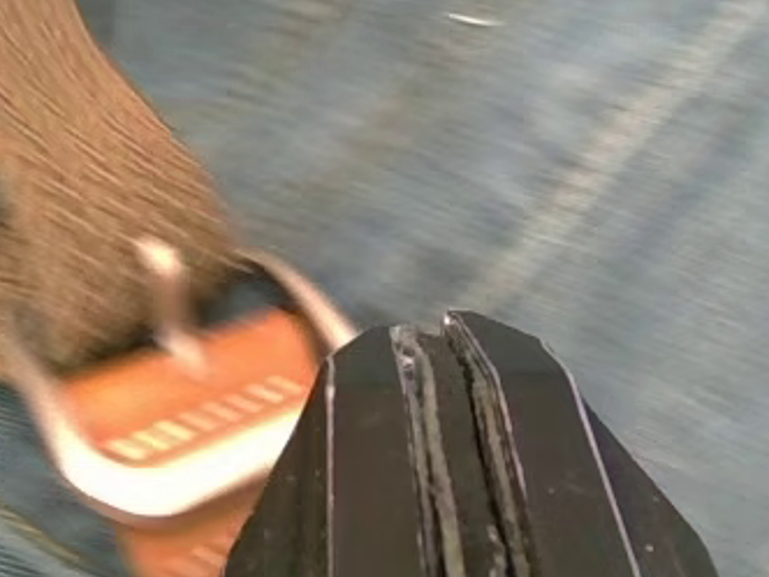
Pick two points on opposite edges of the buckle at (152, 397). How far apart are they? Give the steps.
Real size ≈ 3.2 cm
Edge pixels: (59, 468), (307, 281)
Apparent size = sqrt((307 - 59)^2 + (468 - 281)^2) = 311 px
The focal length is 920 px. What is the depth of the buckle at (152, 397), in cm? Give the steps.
Distance from the camera = focal length * real size / apparent size = 920 * 3.2 / 311 = 9.5 cm
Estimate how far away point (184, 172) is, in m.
0.10
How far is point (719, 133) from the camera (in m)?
0.15
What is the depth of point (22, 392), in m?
0.10
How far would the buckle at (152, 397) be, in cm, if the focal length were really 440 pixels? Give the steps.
Distance from the camera = focal length * real size / apparent size = 440 * 3.2 / 311 = 4.5 cm
